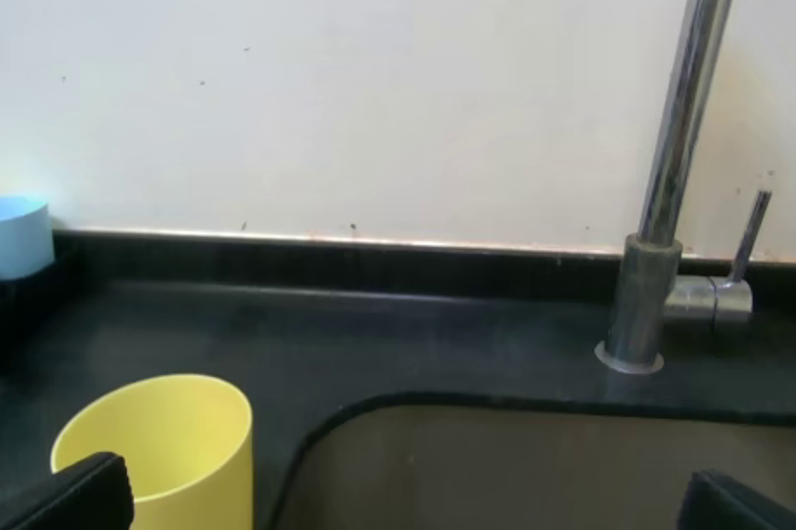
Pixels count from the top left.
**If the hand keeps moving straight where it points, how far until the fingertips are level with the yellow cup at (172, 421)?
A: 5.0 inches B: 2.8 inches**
A

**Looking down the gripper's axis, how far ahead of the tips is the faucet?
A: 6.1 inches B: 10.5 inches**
B

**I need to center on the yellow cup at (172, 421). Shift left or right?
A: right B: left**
B

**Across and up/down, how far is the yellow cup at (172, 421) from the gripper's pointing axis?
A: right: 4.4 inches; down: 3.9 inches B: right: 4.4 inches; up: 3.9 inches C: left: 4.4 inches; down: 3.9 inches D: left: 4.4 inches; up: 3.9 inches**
C

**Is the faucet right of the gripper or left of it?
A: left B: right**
B

